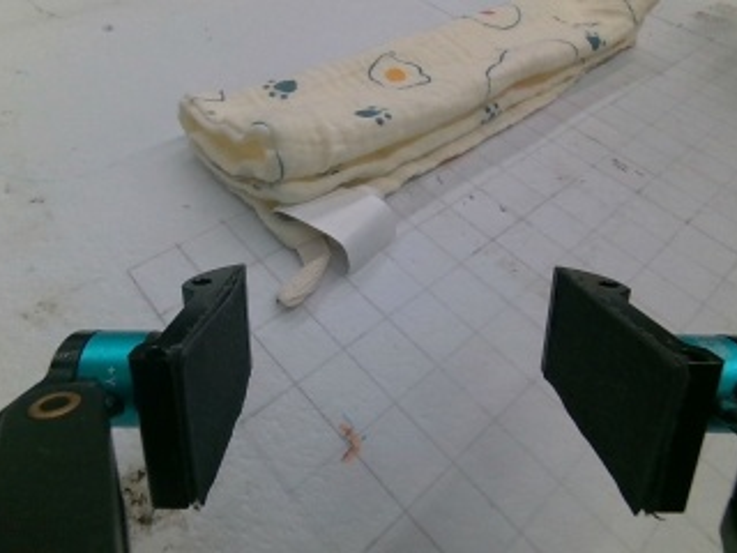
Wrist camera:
**Question:** Work out how far the point at (535,528) is from the camera's viewpoint. Report lengths in cm.
**Answer:** 13.6 cm

**Question:** Under 9 cm from the camera, the point at (528,475)? Return a boolean.
**Answer:** false

**Question:** How far does the point at (148,418) lie from the point of view of this shot, in cm?
**Answer:** 6.9 cm

**Question:** I'd like the distance from the camera to the point at (323,360). Report lengths in cm.
**Answer:** 16.0 cm

**Question:** Tell me: the point at (514,56) or the point at (157,514), which is nearer the camera?
**Answer:** the point at (157,514)

**Question:** please estimate depth for the point at (316,379)
Report lengths in cm.
**Answer:** 15.6 cm

